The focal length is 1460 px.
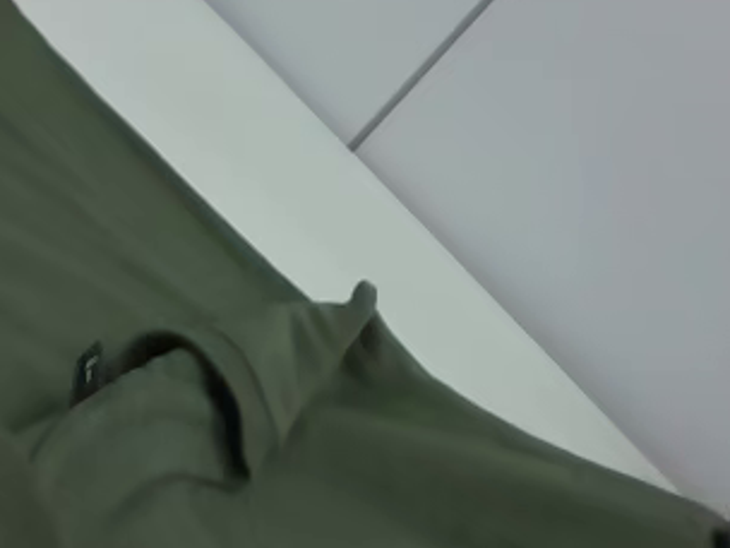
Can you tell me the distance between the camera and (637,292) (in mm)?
913

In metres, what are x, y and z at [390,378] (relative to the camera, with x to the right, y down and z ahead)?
(0.011, 0.045, 0.638)

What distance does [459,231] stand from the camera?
3.107 ft

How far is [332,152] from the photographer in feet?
3.04

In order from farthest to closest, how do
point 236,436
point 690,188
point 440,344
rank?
point 690,188
point 440,344
point 236,436

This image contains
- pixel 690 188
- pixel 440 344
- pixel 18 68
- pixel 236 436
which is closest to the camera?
pixel 236 436

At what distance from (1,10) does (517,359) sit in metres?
0.37

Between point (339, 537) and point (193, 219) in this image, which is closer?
point (339, 537)

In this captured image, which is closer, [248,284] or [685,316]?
[248,284]

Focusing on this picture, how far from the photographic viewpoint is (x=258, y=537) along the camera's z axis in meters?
0.47

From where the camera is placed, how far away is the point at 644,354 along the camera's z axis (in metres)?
0.91

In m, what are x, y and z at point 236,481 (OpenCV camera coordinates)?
(-0.042, 0.069, 0.484)

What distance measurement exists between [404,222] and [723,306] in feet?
0.64

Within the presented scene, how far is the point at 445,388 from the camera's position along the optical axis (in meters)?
0.67

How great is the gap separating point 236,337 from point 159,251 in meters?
0.07

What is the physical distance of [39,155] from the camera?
1.814 ft

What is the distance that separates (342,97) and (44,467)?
0.60 meters

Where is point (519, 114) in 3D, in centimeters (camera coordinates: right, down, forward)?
(9.6, -10.0, 93.2)

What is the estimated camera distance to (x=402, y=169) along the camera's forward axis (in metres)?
0.96

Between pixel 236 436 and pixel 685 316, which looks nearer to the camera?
pixel 236 436

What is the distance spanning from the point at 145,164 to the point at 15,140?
0.356ft

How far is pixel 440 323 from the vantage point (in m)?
0.81

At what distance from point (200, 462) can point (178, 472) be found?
0.01m
